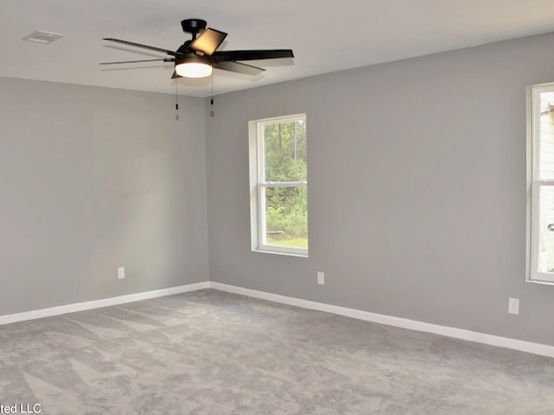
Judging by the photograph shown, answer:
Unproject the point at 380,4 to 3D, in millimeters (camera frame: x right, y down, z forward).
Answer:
(617, -1217, 3019)

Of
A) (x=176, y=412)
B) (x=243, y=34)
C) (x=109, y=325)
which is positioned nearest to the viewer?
(x=176, y=412)

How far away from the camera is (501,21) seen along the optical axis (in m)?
3.36

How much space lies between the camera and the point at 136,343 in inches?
165

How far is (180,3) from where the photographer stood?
2.92 m

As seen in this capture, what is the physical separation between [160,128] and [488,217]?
373 cm

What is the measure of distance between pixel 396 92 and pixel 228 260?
2.88 meters

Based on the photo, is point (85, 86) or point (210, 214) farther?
point (210, 214)

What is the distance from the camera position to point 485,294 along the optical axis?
403 cm

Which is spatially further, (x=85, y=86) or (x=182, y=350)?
(x=85, y=86)

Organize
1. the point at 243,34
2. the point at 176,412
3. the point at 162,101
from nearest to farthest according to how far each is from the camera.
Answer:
the point at 176,412, the point at 243,34, the point at 162,101

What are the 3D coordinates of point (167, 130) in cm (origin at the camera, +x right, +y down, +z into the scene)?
(-130, -92, 596)

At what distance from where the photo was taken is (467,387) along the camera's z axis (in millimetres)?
3214

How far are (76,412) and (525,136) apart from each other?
362cm

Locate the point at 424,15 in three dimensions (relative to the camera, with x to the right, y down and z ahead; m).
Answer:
(0.94, -1.23, 3.23)

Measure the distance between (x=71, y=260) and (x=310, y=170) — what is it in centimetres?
267

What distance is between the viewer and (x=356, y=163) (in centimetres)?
481

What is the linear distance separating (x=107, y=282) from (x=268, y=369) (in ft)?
8.73

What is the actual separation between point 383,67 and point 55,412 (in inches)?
146

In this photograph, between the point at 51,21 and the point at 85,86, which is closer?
the point at 51,21

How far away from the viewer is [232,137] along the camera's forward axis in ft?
19.6

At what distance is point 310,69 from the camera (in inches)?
188

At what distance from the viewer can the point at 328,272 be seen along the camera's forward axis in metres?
5.09
